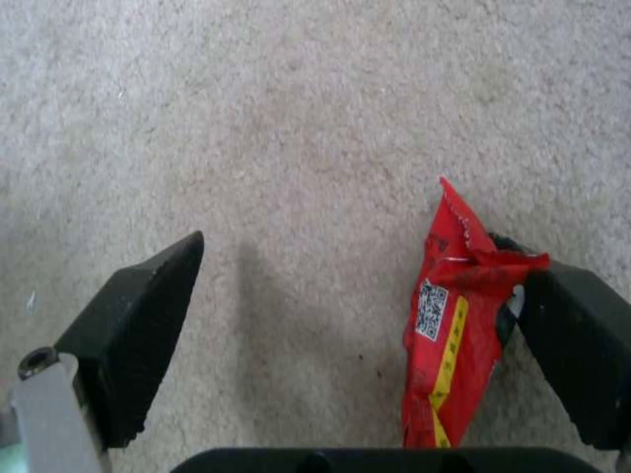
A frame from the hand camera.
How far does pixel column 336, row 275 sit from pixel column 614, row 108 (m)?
0.115m

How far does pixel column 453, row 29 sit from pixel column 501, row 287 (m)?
0.087m

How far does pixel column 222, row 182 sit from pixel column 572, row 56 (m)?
0.148m

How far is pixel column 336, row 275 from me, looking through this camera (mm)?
126mm

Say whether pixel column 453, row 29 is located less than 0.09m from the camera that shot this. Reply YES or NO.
NO

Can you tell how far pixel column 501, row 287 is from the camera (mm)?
96mm

